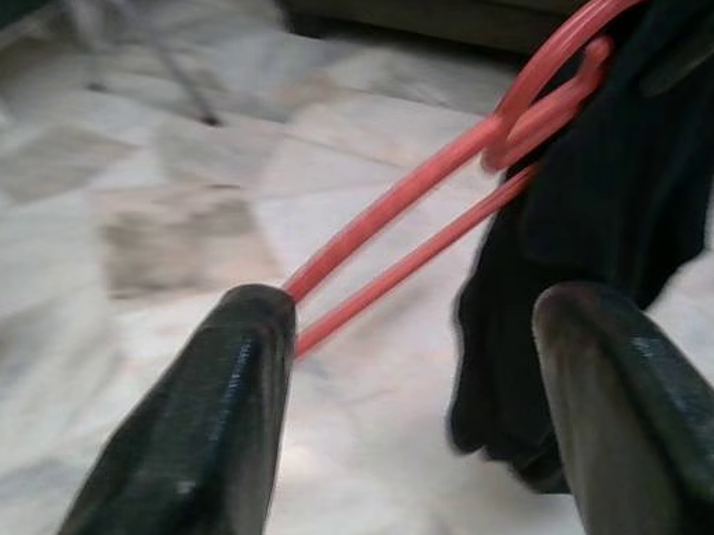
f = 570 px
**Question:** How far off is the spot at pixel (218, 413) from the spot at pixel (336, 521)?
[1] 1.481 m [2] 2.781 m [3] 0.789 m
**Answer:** 3

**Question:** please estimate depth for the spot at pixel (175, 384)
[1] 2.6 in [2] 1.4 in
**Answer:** 1

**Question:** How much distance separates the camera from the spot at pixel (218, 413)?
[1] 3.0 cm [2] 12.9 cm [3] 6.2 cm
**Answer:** 3

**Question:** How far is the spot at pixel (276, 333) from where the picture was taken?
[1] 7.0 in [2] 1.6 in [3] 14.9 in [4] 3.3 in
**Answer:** 4

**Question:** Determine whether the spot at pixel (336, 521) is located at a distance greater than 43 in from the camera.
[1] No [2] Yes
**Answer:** 1

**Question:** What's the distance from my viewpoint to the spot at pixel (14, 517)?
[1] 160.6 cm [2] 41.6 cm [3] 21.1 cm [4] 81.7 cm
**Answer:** 4

